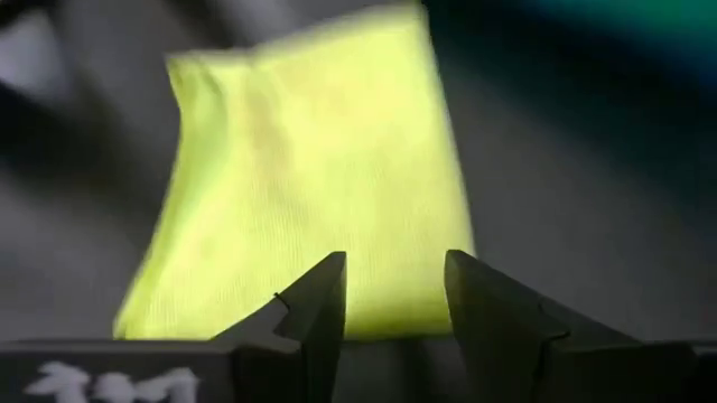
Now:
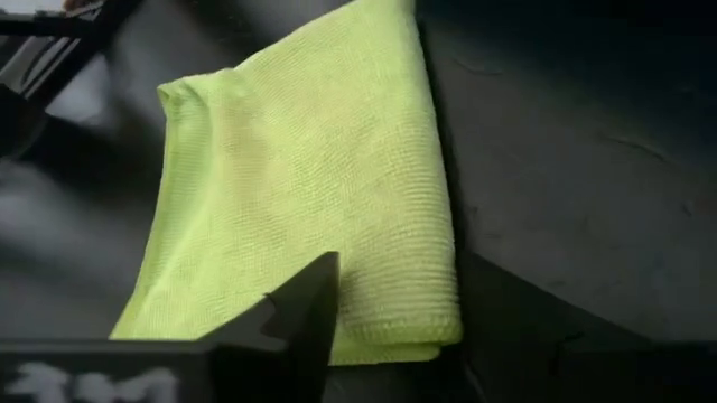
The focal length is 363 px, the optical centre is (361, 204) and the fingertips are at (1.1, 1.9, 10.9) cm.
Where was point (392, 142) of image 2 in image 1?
[416, 157]
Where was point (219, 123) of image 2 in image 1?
[240, 114]
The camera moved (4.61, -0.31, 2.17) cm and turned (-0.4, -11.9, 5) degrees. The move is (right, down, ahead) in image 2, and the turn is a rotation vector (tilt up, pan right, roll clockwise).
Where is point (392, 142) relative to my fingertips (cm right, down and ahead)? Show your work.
In image 1: (416, 157)
Lens distortion: small
Corrected for the turn = (416, 157) rotated by (0.4, 11.9, -5) degrees = (492, 143)
Disparity in x = 492 − 392 = 100 px
Pixels from centre = 492 − 361 = 131 px
Depth = (focal length × move right − pixels from centre × move ahead) / disparity = (363 × 4.61 − 131 × 2.17) / 100 = (1673.43 − 284.27) / 100 = 1389.16 / 100 = 13.9 cm
Right of the camera = (x − centre x) × depth / focal length = (392 − 361) × 13.9 / 363 = 1.2 cm
Down from the camera = (y − centre y) × depth / focal length = (142 − 204) × 13.9 / 363 = -2.4 cm
Offset = (right, down, depth) − fingertips = (1.2, -2.4, 13.9) − (1.1, 1.9, 10.9) = (0.1, -4.3, 3.0) cm
If I closed now, would that point be between the fingertips? no
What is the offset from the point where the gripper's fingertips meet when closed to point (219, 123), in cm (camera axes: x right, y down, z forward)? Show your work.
In image 1: (240, 114)
Lens distortion: small
Corrected for the turn = (240, 114) rotated by (0.4, 11.9, -5) degrees = (312, 123)
Disparity in x = 312 − 219 = 93 px
Pixels from centre = 312 − 361 = -49 px
Depth = (focal length × move right − pixels from centre × move ahead) / disparity = (363 × 4.61 − (-49) × 2.17) / 93 = (1673.43 − (-106.33)) / 93 = 1779.76 / 93 = 19.1 cm
Right of the camera = (x − centre x) × depth / focal length = (219 − 361) × 19.1 / 363 = -7.5 cm
Down from the camera = (y − centre y) × depth / focal length = (123 − 204) × 19.1 / 363 = -4.3 cm
Offset = (right, down, depth) − fingertips = (-7.5, -4.3, 19.1) − (1.1, 1.9, 10.9) = (-8.6, -6.2, 8.2) cm
If I closed now, would that point be between the fingertips? no
